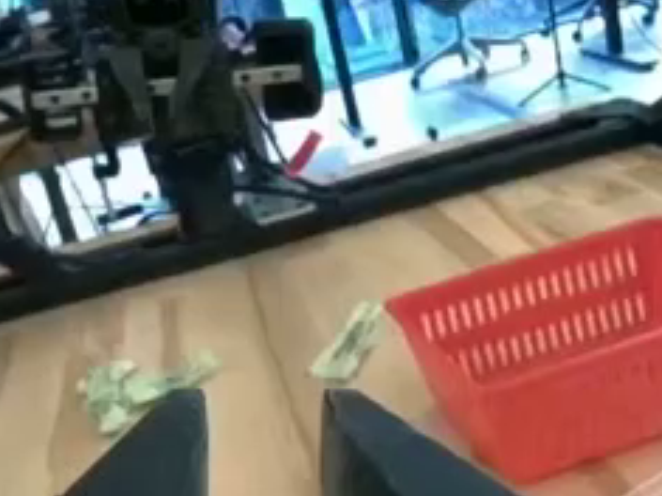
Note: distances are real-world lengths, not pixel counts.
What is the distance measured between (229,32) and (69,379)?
0.822 feet

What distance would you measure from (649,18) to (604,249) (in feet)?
13.637

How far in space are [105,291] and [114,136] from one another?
20.9 cm

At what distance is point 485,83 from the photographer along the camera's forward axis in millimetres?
4329

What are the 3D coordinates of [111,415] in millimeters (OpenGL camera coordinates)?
(-130, -99, -529)

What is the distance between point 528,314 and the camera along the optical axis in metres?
0.485

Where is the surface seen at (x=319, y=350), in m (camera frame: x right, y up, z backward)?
(-0.009, -0.062, -0.563)

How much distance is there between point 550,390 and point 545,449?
29 mm

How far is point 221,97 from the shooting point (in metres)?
0.581

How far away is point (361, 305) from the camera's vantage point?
61.2cm

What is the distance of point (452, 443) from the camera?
43.9 cm

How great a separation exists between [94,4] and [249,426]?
1.008 feet

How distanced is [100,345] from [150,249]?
0.524 ft

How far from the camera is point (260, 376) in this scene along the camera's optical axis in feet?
1.791

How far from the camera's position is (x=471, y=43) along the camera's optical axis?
165.63 inches

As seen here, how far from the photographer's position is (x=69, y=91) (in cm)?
56.4

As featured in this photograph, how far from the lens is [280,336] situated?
1.946ft

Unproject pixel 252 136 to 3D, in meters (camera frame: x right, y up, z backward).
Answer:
(-0.054, 0.073, -0.609)
